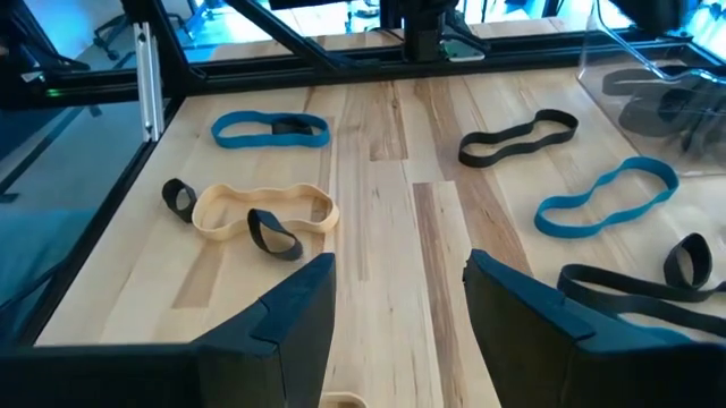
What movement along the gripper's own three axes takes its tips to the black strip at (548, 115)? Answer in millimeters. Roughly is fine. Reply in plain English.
Go 203 mm right, 1 mm up and 354 mm forward.
